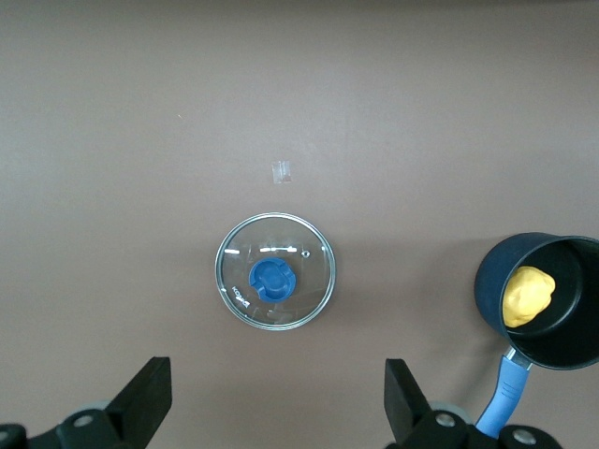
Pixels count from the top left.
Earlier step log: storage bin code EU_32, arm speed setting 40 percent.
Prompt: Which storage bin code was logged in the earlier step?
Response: EU_32

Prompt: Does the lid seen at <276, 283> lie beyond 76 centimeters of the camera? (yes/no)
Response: No.

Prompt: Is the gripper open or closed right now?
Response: The gripper is open.

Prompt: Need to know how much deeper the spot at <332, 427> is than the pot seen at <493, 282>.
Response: Roughly 8.4 centimeters.

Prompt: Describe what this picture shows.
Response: A round glass lid with a blue knob lies on a plain greyish surface, next to a dark blue pot with a blue handle and a yellow object inside, with black gripper fingers at the bottom edge.

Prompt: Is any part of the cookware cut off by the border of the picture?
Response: Yes, part of it runs past the border.

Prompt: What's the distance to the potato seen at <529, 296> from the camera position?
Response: About 47.2 centimeters.

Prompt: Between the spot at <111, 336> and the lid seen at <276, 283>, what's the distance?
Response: ~27.6 centimeters

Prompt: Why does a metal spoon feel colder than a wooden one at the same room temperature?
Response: Metal conducts heat away from your hand faster than wood does.

